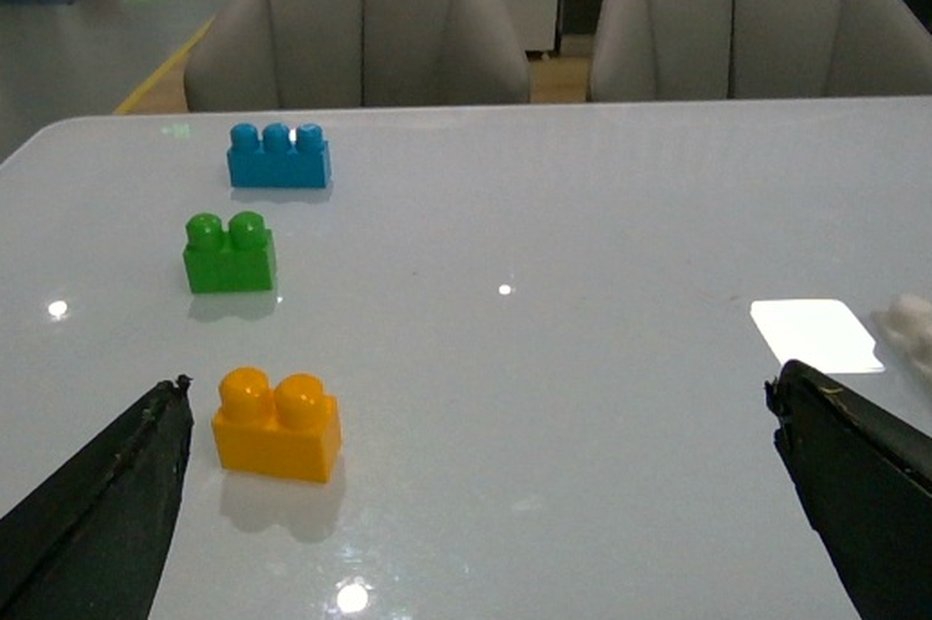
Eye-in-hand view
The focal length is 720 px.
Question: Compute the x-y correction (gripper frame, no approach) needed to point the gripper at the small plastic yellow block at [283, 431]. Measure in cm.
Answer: 7.0 cm to the left / 22.1 cm down

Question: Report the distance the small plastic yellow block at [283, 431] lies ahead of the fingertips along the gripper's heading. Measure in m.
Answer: 0.198 m

